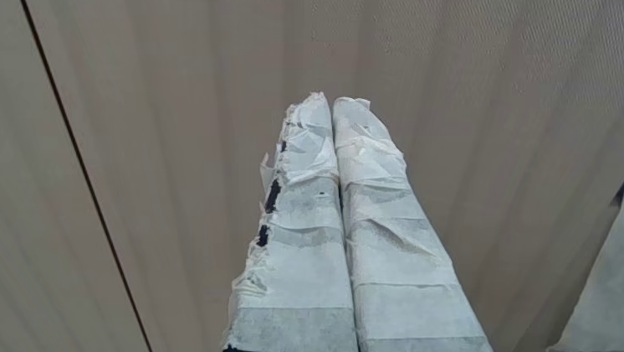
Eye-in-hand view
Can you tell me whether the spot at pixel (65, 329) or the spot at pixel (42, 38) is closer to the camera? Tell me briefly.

Going with the spot at pixel (42, 38).

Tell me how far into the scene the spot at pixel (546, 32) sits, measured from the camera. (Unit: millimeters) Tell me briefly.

Roughly 320 millimetres.

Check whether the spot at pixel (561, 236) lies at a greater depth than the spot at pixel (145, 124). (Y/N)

Y

